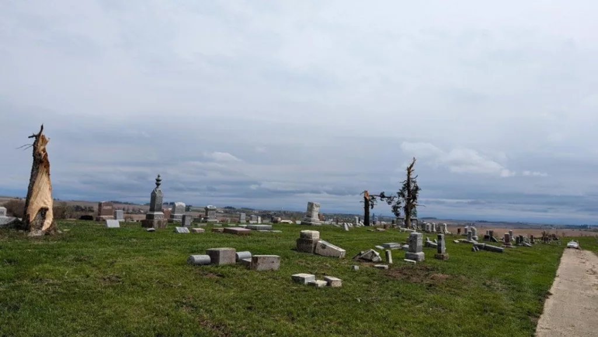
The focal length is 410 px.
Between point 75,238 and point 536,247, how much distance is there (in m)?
36.7

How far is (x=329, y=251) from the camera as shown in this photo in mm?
16688

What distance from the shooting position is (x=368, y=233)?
102 ft

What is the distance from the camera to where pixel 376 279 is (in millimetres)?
13367

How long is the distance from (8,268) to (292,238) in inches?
555

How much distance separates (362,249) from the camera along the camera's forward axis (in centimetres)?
2036

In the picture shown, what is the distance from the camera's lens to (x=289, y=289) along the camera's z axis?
10.9 meters

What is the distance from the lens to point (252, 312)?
895cm

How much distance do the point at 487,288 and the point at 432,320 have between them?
5.51m

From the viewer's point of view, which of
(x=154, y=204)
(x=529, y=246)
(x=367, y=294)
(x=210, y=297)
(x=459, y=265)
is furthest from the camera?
(x=529, y=246)

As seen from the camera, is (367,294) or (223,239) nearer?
(367,294)

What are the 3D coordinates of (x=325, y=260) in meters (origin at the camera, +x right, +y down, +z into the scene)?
(1.00, 3.47, 15.48)

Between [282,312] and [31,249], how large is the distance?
8.14 meters

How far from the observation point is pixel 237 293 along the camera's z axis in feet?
32.9

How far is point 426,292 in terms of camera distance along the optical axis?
40.6ft

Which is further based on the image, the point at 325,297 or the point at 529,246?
the point at 529,246

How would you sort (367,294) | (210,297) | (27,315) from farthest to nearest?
(367,294), (210,297), (27,315)

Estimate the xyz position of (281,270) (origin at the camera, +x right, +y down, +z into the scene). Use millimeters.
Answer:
(-560, 3186, 12914)

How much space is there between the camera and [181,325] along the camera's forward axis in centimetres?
791

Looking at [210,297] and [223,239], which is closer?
[210,297]

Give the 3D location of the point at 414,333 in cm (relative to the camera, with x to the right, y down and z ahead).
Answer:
(248, 353, 882)

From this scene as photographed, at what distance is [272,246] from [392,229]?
2534 centimetres

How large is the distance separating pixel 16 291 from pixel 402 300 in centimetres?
919
